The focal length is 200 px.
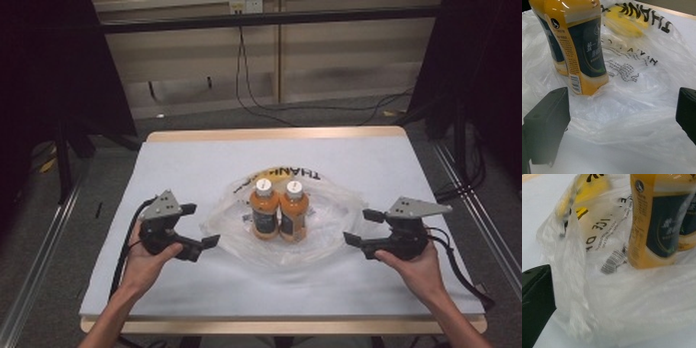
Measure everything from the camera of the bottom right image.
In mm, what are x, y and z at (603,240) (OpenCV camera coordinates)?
(-7, -27, 268)

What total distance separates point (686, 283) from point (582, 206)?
6.78 inches

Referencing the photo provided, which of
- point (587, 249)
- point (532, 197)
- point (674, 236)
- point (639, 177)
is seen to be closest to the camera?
point (639, 177)

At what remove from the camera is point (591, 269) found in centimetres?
24.2

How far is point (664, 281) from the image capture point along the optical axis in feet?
0.73

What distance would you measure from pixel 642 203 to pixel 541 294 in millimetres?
125

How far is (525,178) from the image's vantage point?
42.5 centimetres

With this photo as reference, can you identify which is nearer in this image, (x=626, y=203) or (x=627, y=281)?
(x=627, y=281)

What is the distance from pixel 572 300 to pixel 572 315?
0.01m

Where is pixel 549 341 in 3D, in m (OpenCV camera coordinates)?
(-0.059, 0.080, 0.203)

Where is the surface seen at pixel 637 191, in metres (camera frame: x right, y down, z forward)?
(0.025, -0.060, 0.170)

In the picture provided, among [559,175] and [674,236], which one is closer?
[674,236]

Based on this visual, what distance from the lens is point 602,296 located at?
8.45 inches

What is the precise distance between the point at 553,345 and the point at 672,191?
0.18 meters

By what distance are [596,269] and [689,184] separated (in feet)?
0.45

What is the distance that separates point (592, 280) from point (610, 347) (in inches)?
2.90

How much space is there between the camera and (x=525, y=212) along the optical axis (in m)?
0.34

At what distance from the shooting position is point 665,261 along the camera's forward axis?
0.22 meters

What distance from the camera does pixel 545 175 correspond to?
1.375 feet

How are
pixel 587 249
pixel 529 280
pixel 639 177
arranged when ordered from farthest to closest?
1. pixel 587 249
2. pixel 639 177
3. pixel 529 280

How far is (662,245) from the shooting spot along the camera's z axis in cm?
20.4

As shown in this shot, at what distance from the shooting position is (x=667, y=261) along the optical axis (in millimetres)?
223

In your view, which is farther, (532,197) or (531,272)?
(532,197)
